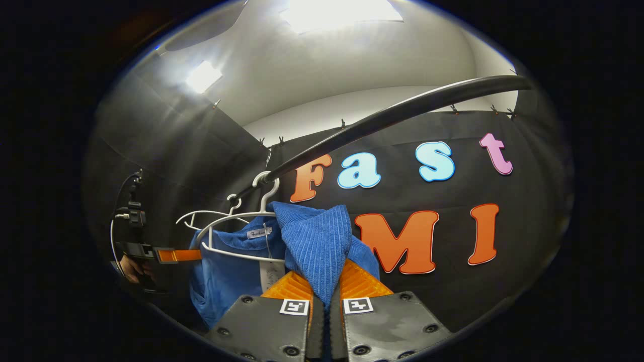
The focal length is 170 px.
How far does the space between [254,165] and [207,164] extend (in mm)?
338

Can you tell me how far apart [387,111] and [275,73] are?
2.21m

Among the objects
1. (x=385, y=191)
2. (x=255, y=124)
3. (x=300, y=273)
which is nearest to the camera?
(x=300, y=273)

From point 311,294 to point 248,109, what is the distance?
275.7cm

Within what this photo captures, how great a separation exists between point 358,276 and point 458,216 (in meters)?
0.60

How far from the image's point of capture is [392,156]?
0.69m

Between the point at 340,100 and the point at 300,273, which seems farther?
the point at 340,100

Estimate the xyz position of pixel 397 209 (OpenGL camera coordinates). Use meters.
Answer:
(0.284, -0.110, -0.568)

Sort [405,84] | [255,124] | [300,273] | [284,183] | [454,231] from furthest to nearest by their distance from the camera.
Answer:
1. [255,124]
2. [405,84]
3. [284,183]
4. [454,231]
5. [300,273]

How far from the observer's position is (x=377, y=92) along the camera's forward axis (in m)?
1.68

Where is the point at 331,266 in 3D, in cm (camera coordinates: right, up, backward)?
(0.6, -6.3, -9.7)

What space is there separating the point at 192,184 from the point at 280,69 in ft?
6.10

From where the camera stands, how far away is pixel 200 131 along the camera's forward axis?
0.71m

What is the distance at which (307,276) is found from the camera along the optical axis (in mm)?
88

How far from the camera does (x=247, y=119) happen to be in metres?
2.29

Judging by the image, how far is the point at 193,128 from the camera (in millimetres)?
662

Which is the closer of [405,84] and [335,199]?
[335,199]

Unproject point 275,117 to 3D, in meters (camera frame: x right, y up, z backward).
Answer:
(-0.701, 1.120, -2.108)

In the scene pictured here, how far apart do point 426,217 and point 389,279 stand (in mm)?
303

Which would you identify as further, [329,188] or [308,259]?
[329,188]

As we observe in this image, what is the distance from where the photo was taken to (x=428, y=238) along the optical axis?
18.24 inches

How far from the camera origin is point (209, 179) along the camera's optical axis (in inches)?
30.25

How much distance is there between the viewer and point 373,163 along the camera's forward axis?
72.2 cm
